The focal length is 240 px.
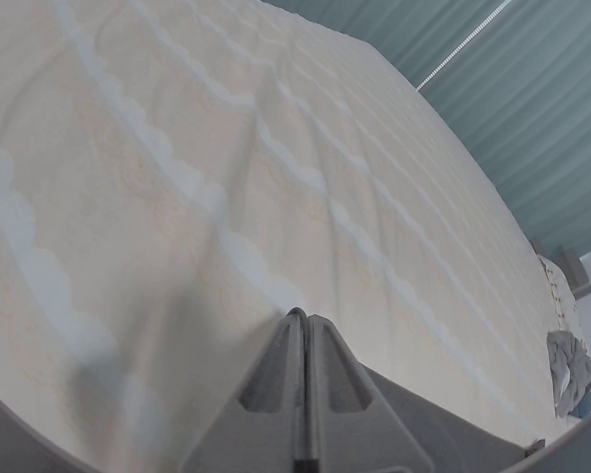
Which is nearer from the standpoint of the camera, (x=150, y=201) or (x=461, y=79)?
(x=150, y=201)

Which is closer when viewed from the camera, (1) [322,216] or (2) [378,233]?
(1) [322,216]

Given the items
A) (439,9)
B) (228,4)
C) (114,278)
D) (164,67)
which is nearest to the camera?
(114,278)

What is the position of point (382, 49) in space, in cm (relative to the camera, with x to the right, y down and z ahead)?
(50.0, -105.0, 104.4)

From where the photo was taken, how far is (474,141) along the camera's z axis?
1087 millimetres

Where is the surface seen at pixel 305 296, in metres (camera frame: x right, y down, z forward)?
(0.005, 0.031, 0.124)

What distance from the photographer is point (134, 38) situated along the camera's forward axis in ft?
0.412

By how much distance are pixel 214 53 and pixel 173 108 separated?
10.0 centimetres

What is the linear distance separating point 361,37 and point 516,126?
3.421 feet

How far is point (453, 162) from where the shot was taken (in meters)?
0.504

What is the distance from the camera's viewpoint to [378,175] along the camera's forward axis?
0.226 metres

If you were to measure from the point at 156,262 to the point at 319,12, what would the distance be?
1703 mm

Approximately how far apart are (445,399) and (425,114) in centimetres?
72.9

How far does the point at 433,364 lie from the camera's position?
159mm

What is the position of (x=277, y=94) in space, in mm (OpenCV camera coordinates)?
(-17, -130, 193)

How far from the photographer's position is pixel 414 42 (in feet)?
3.063

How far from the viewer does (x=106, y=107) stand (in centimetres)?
9.9

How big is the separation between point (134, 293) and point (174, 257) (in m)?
0.022

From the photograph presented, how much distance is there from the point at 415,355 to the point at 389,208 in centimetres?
12.6

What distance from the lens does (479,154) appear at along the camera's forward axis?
111.4 cm

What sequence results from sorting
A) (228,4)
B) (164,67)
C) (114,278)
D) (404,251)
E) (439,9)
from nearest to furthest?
(114,278), (164,67), (404,251), (228,4), (439,9)

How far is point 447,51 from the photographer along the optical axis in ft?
2.877

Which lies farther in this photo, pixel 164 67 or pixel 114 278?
pixel 164 67
